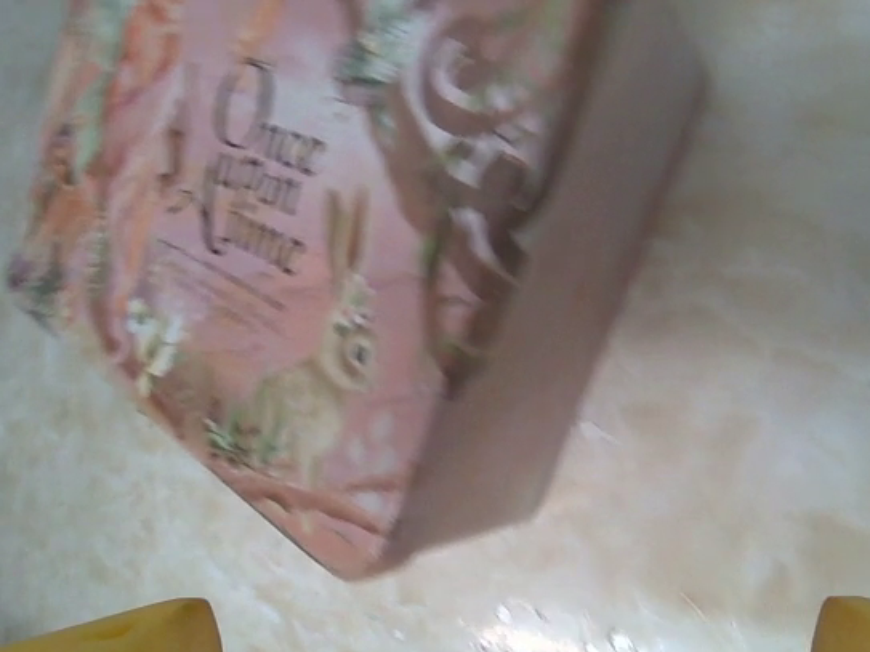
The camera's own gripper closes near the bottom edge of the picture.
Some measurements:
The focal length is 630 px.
[INFO] the tin @ (321, 257) lateral side vs the fingertips: left
[INFO] the tin @ (321, 257) forward separation from the gripper tips along the gripper's axis: 103 mm
